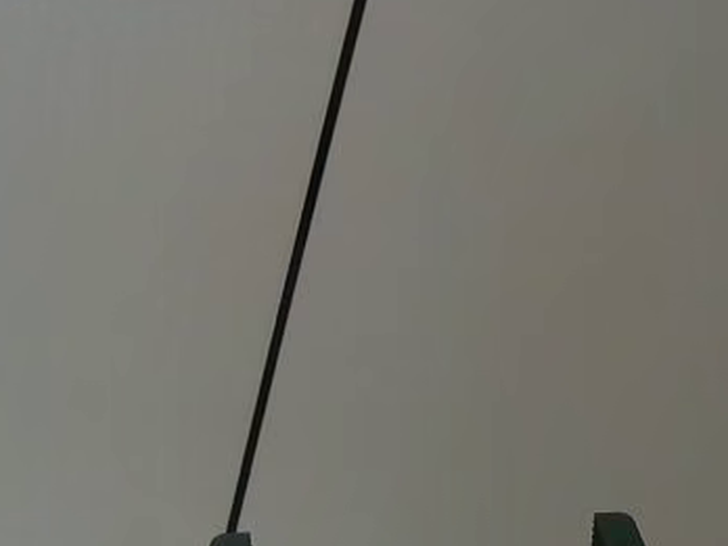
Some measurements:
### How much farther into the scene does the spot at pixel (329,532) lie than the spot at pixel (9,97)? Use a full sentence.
Along the depth axis, the spot at pixel (329,532) lies beyond the spot at pixel (9,97) by 5.9 centimeters.

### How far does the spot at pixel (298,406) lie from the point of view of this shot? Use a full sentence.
From the viewpoint of this photo, the spot at pixel (298,406) is 31.0 centimeters away.

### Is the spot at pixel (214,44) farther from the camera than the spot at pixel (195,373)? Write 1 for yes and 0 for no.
0

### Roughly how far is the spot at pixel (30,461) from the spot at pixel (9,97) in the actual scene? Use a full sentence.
The 3D distance between the spot at pixel (30,461) and the spot at pixel (9,97) comes to 13.6 centimeters.

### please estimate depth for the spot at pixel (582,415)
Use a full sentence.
The spot at pixel (582,415) lies at roughly 30.5 centimeters from the camera.

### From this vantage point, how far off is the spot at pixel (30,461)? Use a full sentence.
The spot at pixel (30,461) appears at a camera distance of 31.4 centimeters.

